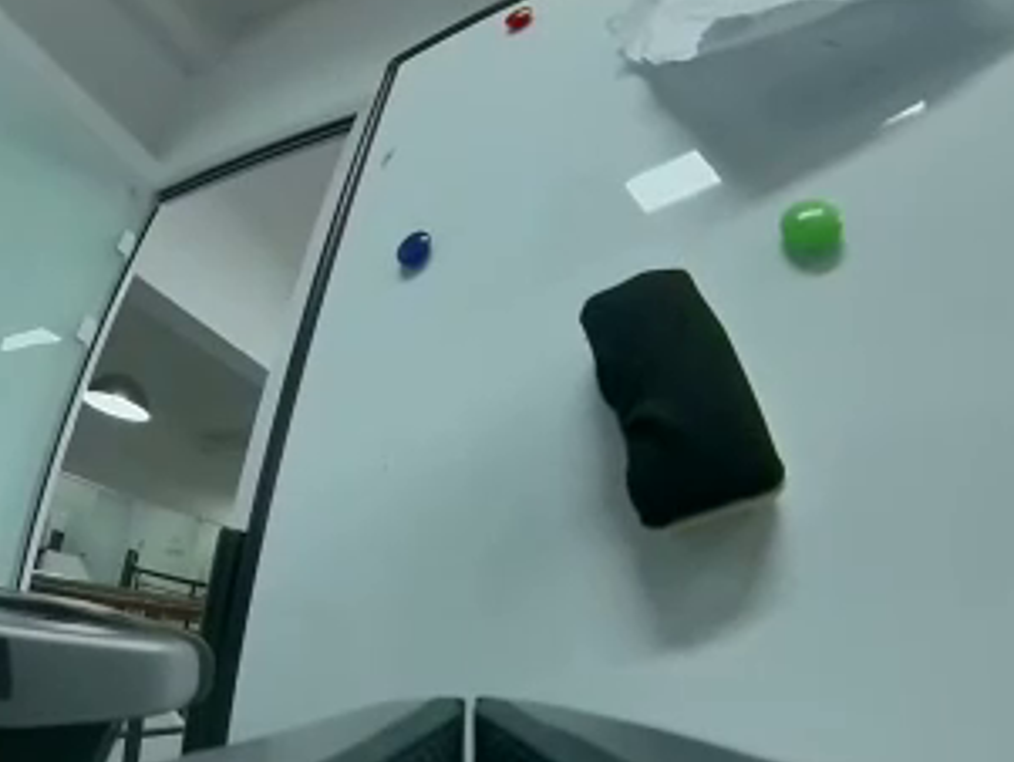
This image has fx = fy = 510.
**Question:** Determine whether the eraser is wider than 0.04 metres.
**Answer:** yes

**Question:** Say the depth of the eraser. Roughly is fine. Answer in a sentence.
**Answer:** The z-distance from the camera to the eraser is 0.18 metres.

